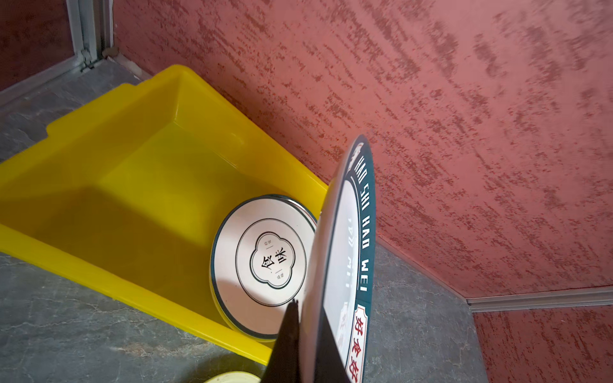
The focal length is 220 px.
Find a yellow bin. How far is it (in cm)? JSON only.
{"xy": [120, 196], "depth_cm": 26.5}
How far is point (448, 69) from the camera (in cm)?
27.9
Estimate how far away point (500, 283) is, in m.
0.658
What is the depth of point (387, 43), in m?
0.274
